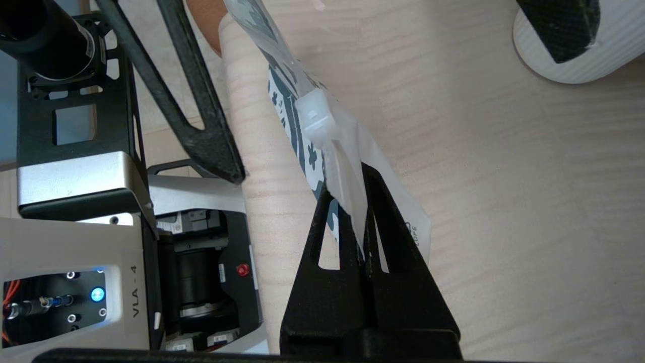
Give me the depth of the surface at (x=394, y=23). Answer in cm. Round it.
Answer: 28
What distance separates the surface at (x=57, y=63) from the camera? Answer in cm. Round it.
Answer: 43
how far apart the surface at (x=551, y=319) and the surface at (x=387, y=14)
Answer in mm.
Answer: 266
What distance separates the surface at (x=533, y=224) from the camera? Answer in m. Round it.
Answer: 0.23
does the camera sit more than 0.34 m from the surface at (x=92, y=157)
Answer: Yes.
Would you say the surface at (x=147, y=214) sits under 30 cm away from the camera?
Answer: No.
